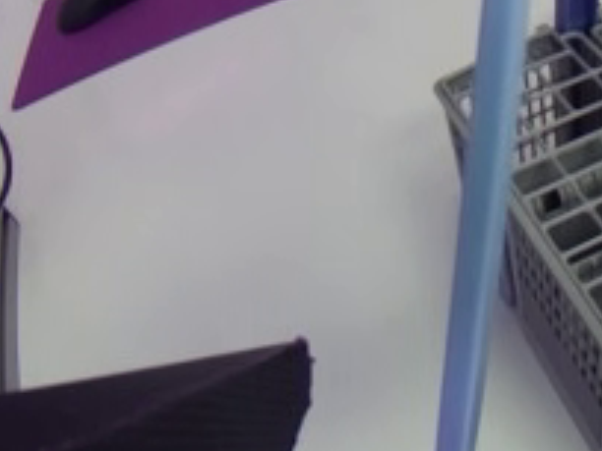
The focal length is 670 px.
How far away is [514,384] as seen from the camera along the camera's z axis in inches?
12.20

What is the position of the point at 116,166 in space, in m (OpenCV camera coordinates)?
(-0.148, -0.044, 0.520)

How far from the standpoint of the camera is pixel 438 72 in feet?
1.553

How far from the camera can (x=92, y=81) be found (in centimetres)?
62.2

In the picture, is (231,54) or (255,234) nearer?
(255,234)

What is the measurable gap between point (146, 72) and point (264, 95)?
0.146 meters

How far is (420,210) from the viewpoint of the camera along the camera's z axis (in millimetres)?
397

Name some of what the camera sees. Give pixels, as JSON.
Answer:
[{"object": "utensil", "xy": [485, 190]}]

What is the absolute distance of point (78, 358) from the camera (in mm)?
411

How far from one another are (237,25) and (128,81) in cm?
11.3

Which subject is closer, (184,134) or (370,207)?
(370,207)

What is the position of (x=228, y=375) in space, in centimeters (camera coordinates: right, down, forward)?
(-1.0, 2.0, 8.8)

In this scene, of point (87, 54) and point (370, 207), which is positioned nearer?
point (370, 207)

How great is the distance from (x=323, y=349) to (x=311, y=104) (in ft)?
0.673

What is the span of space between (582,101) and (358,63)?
27.0 cm

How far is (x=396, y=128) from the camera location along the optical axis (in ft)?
1.470

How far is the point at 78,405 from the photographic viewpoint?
70mm

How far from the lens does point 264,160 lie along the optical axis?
0.469 m
